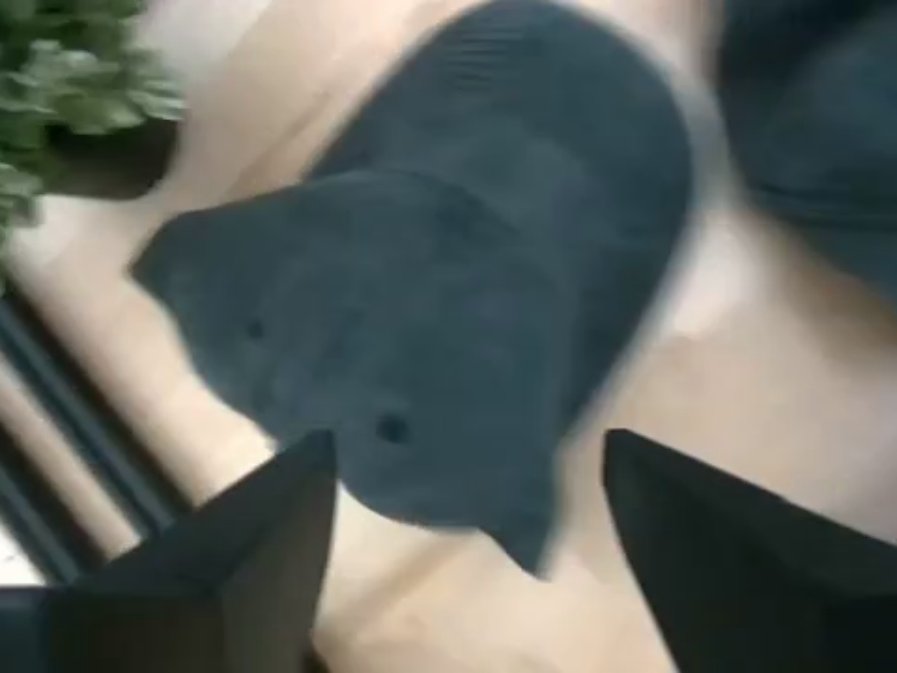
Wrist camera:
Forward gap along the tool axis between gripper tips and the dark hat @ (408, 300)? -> 3.9 inches ahead.
